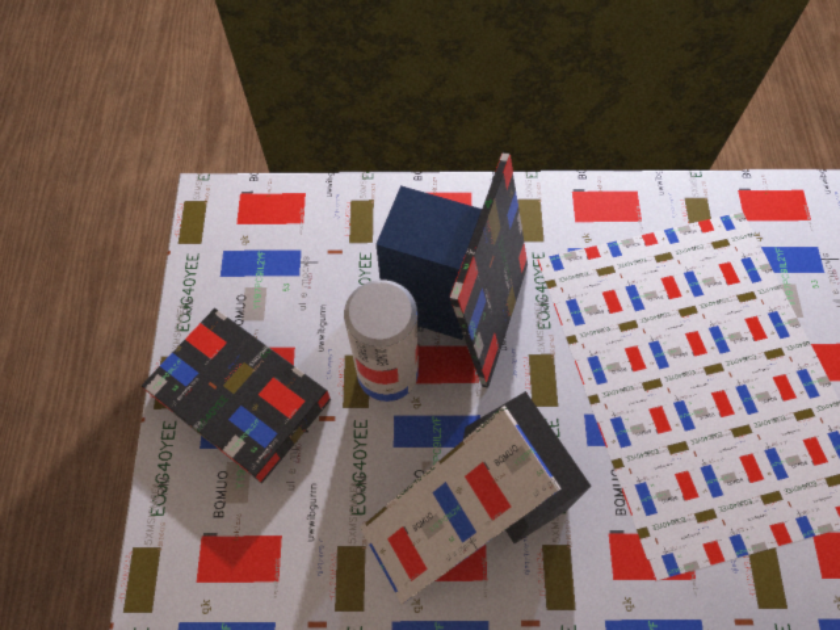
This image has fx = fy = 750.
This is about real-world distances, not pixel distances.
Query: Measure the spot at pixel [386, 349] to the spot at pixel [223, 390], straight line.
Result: 17.0 cm
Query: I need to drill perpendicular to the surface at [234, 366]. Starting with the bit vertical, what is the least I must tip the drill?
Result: 0 degrees
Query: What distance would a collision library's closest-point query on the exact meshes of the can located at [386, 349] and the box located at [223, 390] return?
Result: 2.8 cm
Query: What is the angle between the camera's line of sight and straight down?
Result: 25 degrees
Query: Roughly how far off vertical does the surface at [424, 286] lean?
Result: 0 degrees
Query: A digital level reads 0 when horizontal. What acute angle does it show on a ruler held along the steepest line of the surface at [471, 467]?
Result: 43 degrees
